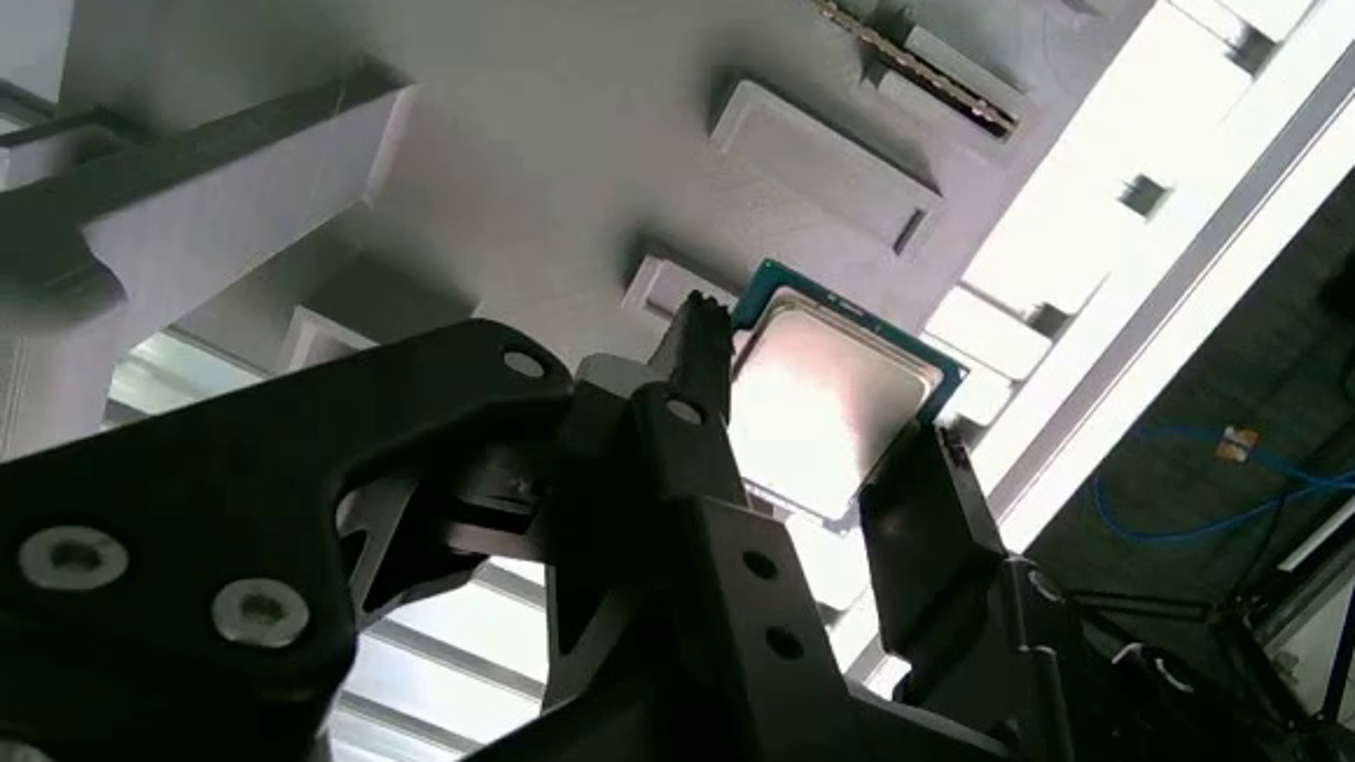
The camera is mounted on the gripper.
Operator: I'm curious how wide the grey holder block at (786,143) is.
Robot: Approximately 1.7 centimeters
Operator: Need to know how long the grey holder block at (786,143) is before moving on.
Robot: Approximately 5.7 centimeters
